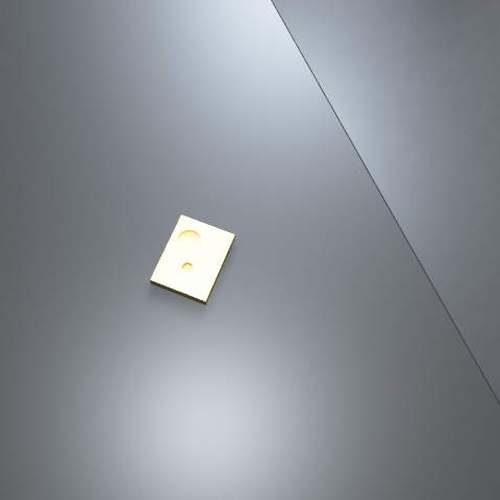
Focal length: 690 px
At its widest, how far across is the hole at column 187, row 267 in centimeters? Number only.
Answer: 0.9
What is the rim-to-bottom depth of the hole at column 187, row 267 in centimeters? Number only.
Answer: 0.6
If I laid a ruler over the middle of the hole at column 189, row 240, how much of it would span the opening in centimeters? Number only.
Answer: 1.9
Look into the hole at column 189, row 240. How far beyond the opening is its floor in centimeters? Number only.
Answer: 0.4
